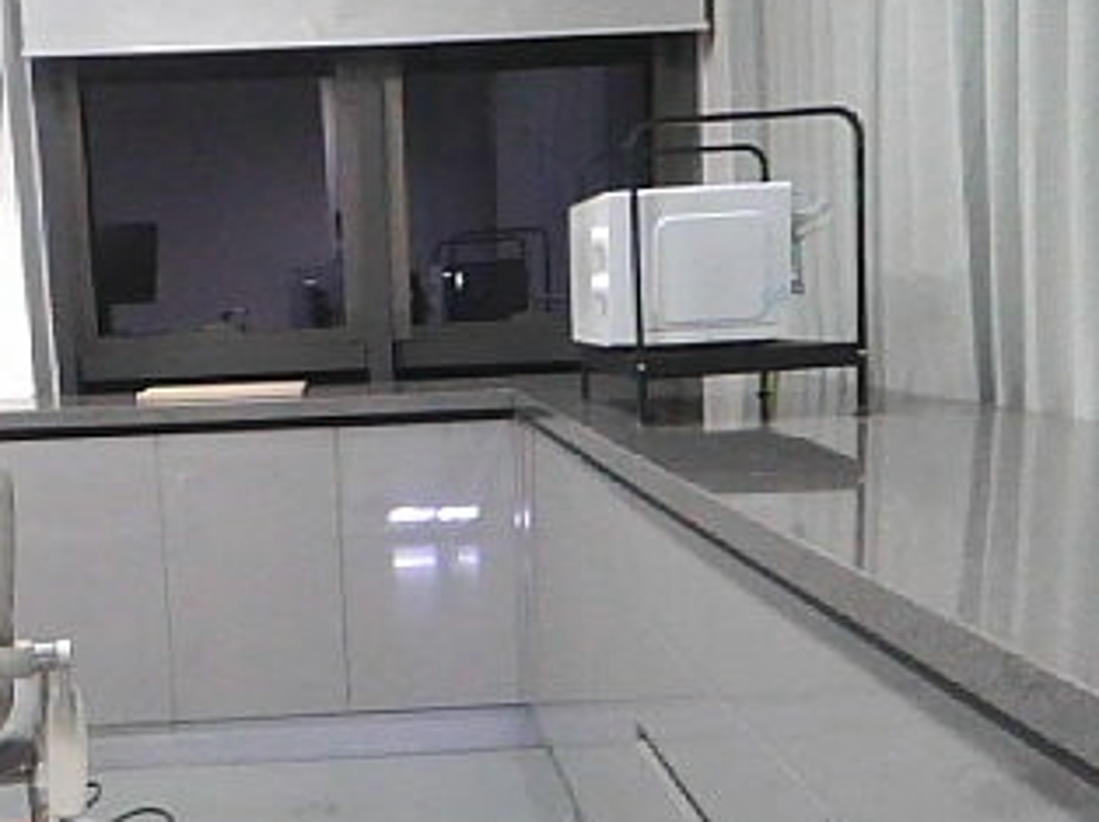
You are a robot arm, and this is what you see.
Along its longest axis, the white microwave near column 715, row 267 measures 0.36 meters.
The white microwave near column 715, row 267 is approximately 0.23 meters in width.
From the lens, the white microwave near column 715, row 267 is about 2.66 meters away.
